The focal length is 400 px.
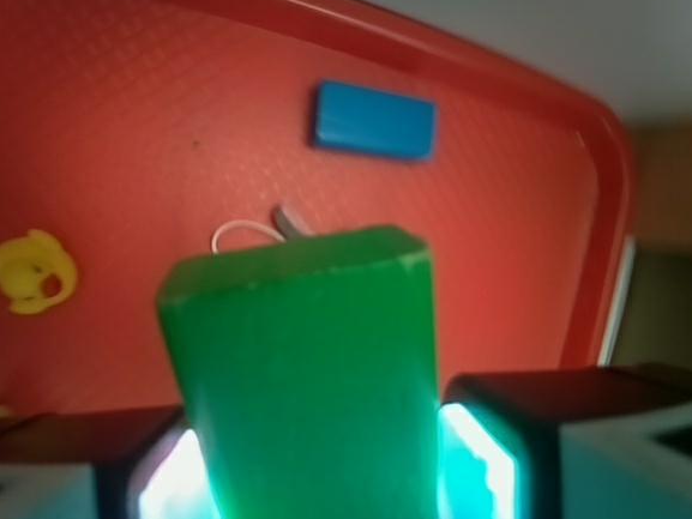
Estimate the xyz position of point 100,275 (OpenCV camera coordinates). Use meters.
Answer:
(-0.112, 0.007, 0.172)

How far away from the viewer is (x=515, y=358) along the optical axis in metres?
0.258

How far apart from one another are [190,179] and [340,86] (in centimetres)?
8.1

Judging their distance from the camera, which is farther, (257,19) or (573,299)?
(573,299)

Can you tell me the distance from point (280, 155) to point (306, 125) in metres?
0.020

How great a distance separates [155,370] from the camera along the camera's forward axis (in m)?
0.185

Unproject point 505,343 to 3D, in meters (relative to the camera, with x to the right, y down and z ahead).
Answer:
(0.102, 0.054, 0.254)

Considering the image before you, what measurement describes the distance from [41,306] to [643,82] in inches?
12.65

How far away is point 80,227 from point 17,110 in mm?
56

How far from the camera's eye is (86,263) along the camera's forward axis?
169 millimetres

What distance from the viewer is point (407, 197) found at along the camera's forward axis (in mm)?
217

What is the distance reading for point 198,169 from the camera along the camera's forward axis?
179 millimetres

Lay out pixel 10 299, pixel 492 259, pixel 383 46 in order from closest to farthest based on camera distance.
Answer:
1. pixel 10 299
2. pixel 383 46
3. pixel 492 259

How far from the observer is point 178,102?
173 millimetres

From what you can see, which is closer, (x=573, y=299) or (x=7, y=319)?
(x=7, y=319)

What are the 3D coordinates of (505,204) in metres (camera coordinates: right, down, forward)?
(0.095, -0.033, 0.239)

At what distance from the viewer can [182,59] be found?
0.561ft

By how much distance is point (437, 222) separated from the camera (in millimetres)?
225

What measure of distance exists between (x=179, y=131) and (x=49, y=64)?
0.060m

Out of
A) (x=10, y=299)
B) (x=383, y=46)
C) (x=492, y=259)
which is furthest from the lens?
(x=492, y=259)

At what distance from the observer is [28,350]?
6.49 inches

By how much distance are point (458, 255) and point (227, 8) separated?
17.3cm
